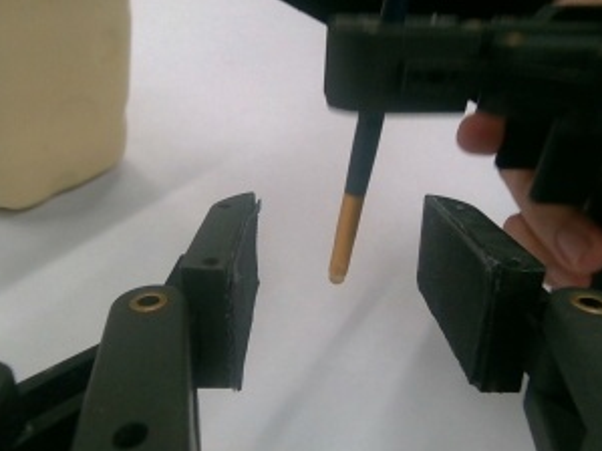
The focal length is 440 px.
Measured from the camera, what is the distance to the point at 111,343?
0.063 meters

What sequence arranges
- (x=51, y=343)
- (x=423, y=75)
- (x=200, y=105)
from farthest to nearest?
(x=200, y=105) > (x=51, y=343) > (x=423, y=75)

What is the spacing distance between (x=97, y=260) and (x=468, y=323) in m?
0.175

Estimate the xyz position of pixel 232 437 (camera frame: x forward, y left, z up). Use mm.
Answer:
(169, 27, -82)

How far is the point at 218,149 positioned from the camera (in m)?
0.287

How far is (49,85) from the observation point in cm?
17.2

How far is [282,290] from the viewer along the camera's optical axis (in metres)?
0.223

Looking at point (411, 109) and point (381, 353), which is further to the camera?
point (381, 353)

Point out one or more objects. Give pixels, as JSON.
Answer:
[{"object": "pencil", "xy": [349, 220]}]

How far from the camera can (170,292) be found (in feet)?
0.246

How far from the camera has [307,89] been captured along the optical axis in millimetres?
376

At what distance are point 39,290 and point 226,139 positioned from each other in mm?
154

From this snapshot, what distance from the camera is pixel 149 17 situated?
38.7 centimetres

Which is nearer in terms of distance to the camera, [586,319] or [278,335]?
[586,319]

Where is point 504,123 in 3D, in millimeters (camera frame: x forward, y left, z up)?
(158, -73, 37)

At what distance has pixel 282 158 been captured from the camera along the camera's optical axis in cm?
30.1

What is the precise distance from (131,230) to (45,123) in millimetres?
64

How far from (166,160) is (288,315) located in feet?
0.409
